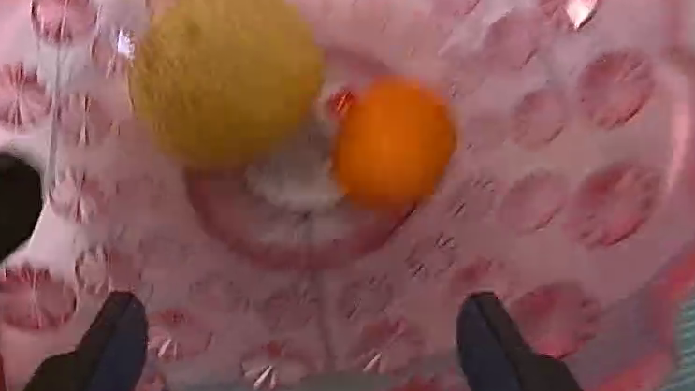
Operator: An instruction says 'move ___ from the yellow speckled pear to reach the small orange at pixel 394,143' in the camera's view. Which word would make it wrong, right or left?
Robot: left
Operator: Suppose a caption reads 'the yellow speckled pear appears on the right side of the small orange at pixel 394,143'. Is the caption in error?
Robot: yes
